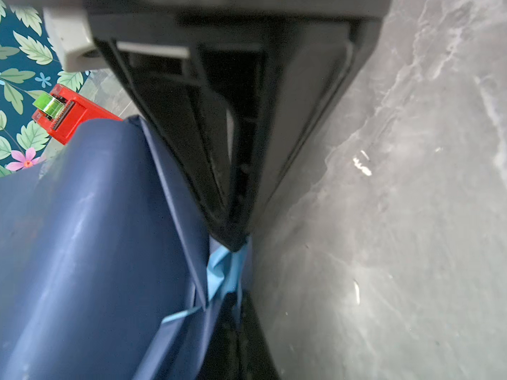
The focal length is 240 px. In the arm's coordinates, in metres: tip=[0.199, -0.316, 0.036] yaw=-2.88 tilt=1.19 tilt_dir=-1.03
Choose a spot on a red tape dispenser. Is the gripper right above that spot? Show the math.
Red tape dispenser: pixel (66, 116)
Going straight down, the gripper lands at: (269, 314)
Error right in the image ≈ -0.170 m
Error up in the image ≈ 0.167 m
Image right, in the arm's axes = (cos(yaw), sin(yaw)) = (cos(-2.88), sin(-2.88)) = (-0.966, -0.259)
Image up, in the arm's axes = (-sin(yaw), cos(yaw)) = (0.259, -0.966)
Move = error right · image right + error up · image up = -0.170 · (-0.966, -0.259) + 0.167 · (0.259, -0.966) = (0.207, -0.117) m
New position = tip + move = (0.199, -0.316) + (0.207, -0.117) = (0.406, -0.433) m
Length of the move = √(0.207² + (-0.117)²) = 0.238 m
Lined up (within 0.02 m)? 0.238 ≥ 0.02, so no
